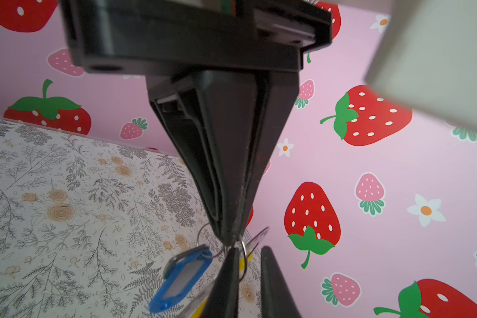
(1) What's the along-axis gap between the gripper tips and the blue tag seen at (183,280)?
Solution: Approximately 0.7 centimeters
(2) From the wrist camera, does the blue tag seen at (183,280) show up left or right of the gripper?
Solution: Left
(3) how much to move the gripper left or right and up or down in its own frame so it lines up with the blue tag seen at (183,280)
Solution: Left 3.6 centimeters, down 2.6 centimeters
